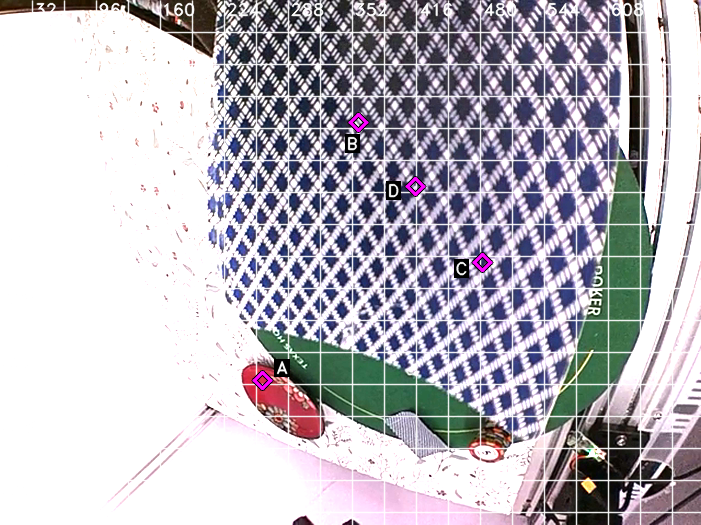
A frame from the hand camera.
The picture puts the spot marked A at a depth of 55.2 centimeters.
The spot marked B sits 5.2 centimeters from the camera.
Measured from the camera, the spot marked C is 4.9 centimeters away.
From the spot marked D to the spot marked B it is 1.3 centimeters.
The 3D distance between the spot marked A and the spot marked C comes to 55.6 centimeters.
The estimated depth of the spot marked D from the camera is 5.1 centimeters.
